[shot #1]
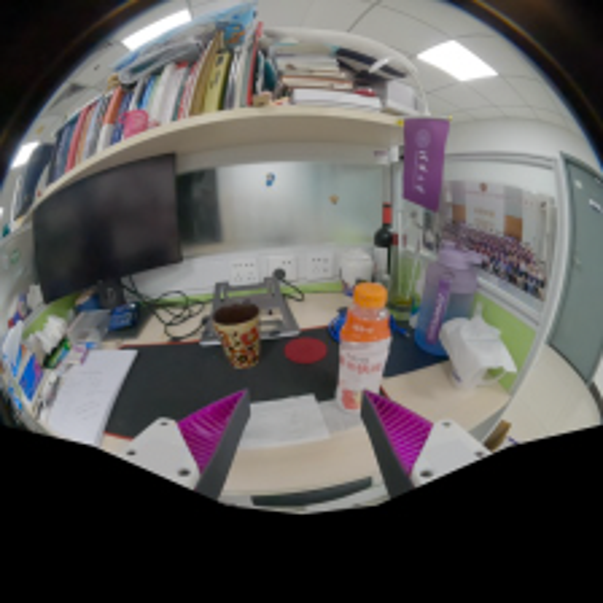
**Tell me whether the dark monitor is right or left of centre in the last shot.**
left

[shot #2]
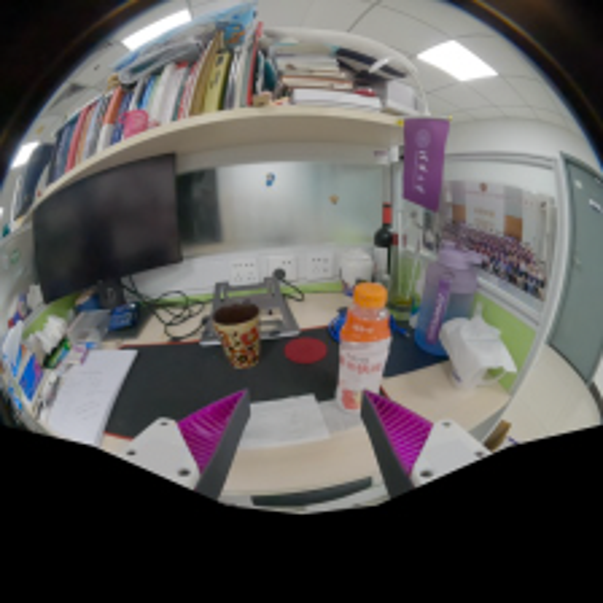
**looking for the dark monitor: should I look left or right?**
left

